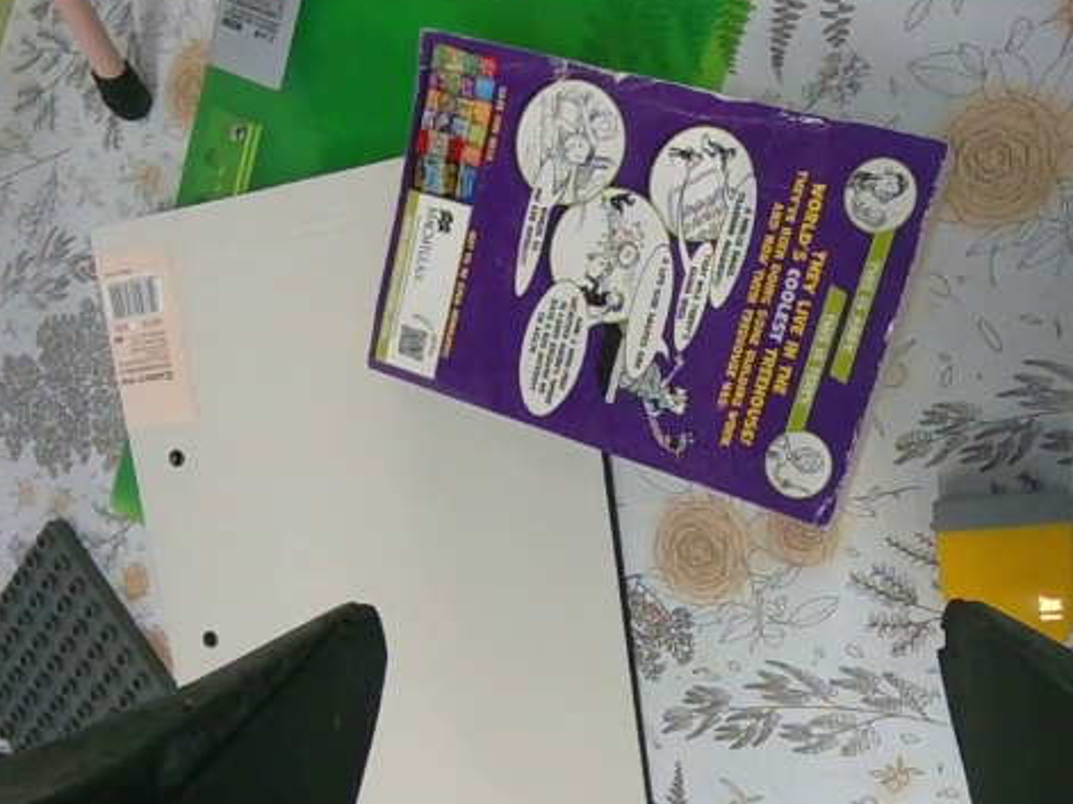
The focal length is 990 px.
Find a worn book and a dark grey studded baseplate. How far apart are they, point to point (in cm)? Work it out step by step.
Worn book: pixel (659, 233), depth: about 34.6 cm
Dark grey studded baseplate: pixel (62, 666), depth: about 53.0 cm
Gap in the image plane: about 37.3 cm
Depth gap = 53.0 - 34.6 = 18.4 cm
Distance = sqrt(gap in the image plane^2 + depth gap^2) = sqrt(37.3^2 + 18.4^2) = 41.6 cm
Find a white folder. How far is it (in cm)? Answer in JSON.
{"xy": [351, 493], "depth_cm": 42.9}
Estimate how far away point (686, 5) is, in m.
0.360
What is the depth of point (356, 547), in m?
0.431
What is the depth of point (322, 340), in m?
0.423
